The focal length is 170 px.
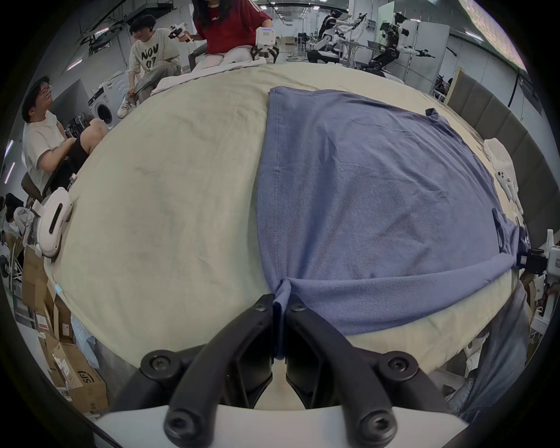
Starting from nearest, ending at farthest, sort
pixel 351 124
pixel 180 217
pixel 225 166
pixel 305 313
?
1. pixel 305 313
2. pixel 180 217
3. pixel 225 166
4. pixel 351 124

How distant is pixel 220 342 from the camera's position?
5.7 centimetres

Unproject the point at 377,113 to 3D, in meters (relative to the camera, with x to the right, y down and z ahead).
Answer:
(0.209, -0.239, 0.265)

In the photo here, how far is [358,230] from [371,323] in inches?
3.55

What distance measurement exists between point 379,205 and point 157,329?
263 mm

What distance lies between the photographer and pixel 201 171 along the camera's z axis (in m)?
0.19

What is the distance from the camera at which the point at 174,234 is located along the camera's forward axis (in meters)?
0.15

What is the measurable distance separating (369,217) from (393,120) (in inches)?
11.25

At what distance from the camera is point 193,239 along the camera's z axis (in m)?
0.15

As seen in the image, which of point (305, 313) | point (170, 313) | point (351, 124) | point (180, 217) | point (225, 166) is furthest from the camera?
point (351, 124)

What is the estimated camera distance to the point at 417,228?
152 millimetres

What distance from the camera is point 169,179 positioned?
0.608 ft

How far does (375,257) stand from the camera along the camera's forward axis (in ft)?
0.47

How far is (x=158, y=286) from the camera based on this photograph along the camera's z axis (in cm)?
12.4

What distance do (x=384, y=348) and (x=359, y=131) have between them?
0.971 feet

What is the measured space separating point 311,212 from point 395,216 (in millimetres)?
99

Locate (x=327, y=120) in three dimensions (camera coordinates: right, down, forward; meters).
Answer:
(0.078, -0.174, 0.235)

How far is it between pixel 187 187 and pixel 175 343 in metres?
0.17

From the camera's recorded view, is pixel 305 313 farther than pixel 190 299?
No

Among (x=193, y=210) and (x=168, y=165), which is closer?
(x=193, y=210)

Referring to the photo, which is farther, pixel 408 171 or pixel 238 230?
pixel 408 171

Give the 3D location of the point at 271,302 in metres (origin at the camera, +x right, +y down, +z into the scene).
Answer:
(-0.005, 0.049, 0.095)

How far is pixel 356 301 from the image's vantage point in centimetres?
12.4
